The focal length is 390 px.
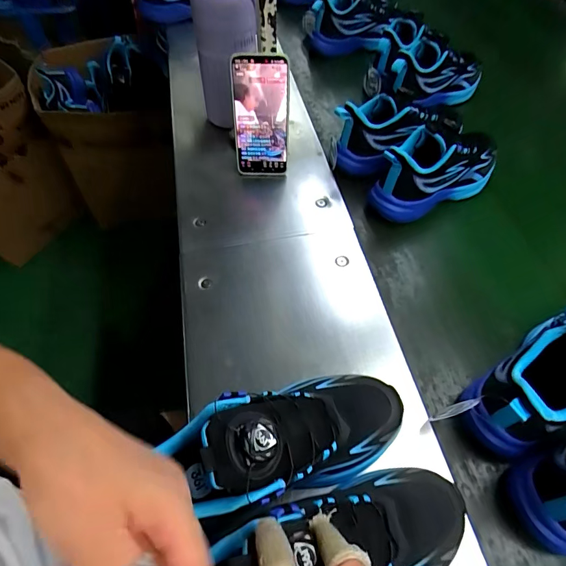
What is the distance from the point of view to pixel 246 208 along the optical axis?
572 mm

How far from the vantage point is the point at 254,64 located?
1.648 ft

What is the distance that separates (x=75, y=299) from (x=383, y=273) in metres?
1.529

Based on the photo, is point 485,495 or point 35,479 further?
point 485,495

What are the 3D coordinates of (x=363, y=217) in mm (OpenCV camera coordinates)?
(122, -99, 583)

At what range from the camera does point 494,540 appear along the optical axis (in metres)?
0.352

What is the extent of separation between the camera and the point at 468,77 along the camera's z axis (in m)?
0.736

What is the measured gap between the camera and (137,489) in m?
0.184

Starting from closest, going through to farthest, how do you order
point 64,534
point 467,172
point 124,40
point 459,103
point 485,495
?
point 64,534 → point 485,495 → point 467,172 → point 459,103 → point 124,40

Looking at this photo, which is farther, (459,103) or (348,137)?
(459,103)

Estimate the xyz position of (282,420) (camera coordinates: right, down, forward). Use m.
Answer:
(-0.001, 0.106, 0.298)

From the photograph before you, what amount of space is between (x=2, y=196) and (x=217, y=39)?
3.606ft

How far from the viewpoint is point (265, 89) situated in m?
0.526

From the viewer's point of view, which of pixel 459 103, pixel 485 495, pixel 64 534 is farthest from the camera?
pixel 459 103

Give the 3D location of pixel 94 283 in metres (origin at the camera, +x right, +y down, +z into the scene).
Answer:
(-0.792, 0.001, 1.625)

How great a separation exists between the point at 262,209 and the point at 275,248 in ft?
0.260

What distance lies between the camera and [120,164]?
120.6 centimetres

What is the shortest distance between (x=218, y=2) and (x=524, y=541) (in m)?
0.712

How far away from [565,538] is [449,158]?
1.388 feet

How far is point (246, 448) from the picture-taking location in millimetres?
258

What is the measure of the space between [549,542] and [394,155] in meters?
0.429

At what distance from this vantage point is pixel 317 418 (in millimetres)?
318

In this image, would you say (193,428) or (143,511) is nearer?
(143,511)
